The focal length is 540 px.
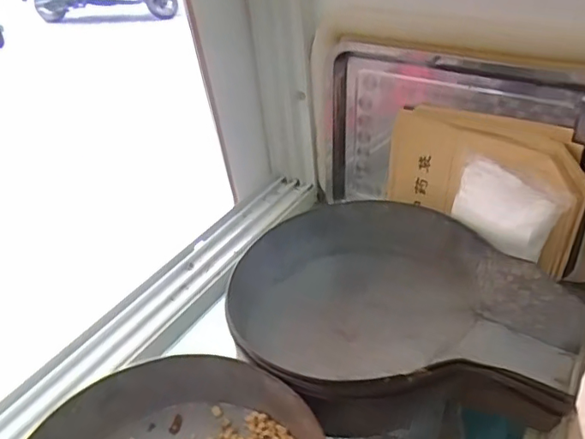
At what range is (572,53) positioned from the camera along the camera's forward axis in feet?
2.348

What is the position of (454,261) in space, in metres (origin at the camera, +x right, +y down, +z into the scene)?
(0.186, 0.048, 0.618)

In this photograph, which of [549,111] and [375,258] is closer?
[549,111]

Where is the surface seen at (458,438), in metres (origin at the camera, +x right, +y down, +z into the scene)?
(0.196, 0.259, 0.635)

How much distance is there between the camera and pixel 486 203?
22.72 inches

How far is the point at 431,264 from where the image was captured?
0.645m

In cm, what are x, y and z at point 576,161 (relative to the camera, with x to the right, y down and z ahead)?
(30.7, -6.3, 57.6)

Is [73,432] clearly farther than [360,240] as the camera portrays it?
No

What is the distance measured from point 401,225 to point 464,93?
172 mm

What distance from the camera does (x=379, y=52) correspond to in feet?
2.141

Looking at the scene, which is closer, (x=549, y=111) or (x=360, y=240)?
(x=549, y=111)

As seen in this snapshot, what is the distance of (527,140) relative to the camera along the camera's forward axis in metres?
0.587

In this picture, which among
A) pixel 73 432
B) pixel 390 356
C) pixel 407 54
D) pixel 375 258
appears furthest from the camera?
pixel 375 258

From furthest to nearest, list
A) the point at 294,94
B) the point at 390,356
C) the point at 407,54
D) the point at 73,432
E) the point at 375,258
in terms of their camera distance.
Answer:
the point at 294,94, the point at 375,258, the point at 407,54, the point at 390,356, the point at 73,432

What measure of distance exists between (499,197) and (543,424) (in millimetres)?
225

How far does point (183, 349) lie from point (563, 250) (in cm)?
43.2

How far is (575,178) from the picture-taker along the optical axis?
0.564 m

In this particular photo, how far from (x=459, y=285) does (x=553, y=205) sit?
134mm

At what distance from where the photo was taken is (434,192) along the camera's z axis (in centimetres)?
67.8

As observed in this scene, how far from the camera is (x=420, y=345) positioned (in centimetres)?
55.2

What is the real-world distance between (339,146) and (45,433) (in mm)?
506

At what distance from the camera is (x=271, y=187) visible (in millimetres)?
842

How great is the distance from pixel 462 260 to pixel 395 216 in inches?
3.95
